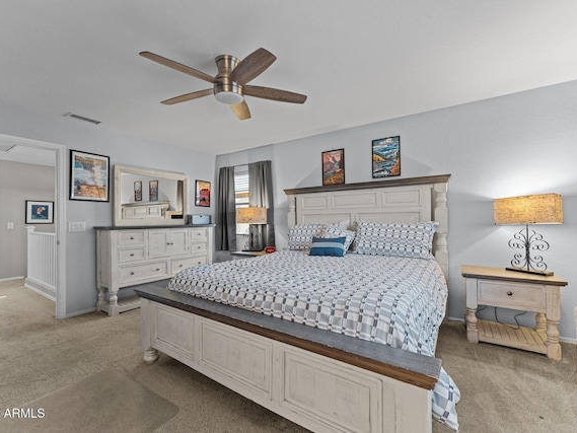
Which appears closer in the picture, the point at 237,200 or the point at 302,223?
the point at 302,223

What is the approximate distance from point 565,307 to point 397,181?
202 cm

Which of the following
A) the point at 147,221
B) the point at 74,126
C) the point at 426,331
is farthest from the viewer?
the point at 147,221

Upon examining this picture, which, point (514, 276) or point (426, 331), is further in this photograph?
point (514, 276)

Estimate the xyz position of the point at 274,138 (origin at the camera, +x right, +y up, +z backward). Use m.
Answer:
(-0.22, 1.24, -4.32)

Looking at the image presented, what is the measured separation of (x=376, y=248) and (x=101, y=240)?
11.5ft

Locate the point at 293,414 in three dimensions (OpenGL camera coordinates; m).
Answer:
(0.03, -1.04, -1.42)

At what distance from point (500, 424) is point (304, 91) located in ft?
9.54

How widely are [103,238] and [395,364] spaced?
3.78 metres

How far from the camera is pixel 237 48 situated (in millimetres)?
2008

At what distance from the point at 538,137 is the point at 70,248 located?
17.9 feet

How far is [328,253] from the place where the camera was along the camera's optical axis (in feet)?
9.81

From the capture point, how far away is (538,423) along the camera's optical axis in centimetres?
150

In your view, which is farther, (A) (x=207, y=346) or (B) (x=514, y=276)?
(B) (x=514, y=276)

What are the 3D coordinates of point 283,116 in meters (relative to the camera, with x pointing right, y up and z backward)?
(-0.06, 1.25, -3.38)

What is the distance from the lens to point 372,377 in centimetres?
118

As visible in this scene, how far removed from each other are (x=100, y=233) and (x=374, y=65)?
150 inches

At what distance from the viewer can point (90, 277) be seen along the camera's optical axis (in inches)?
145

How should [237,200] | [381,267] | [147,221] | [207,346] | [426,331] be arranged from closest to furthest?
[426,331] < [207,346] < [381,267] < [147,221] < [237,200]

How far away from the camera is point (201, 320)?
1.89 m

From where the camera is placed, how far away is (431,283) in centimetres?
204

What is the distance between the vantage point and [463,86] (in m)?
2.61

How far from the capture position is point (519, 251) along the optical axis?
8.96 ft
